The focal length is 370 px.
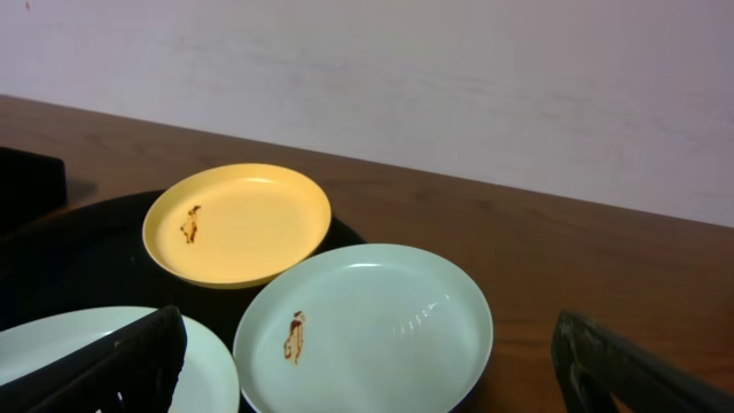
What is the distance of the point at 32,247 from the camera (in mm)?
337

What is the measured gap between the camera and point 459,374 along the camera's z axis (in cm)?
25.3

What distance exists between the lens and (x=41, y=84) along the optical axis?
66.6 centimetres

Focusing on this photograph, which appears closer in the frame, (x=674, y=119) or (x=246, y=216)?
(x=246, y=216)

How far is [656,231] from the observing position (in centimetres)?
49.5

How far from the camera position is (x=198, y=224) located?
382 mm

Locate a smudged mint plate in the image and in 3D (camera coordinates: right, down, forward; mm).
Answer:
(361,327), at (-1, 94, 285)

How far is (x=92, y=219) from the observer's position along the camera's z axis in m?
0.38

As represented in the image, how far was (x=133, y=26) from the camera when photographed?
58.3cm

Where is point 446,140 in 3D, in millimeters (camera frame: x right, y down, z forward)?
(131, -102, 588)

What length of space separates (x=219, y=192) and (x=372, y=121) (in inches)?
10.75

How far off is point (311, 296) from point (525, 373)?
0.18 meters

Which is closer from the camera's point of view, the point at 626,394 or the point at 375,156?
the point at 626,394

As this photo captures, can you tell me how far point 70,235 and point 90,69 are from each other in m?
0.42

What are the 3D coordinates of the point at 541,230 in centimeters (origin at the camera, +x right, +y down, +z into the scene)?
(22.5, 3.2, 46.8)

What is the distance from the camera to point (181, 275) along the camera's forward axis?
314 mm

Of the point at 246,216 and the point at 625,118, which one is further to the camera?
the point at 625,118

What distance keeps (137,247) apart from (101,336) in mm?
106
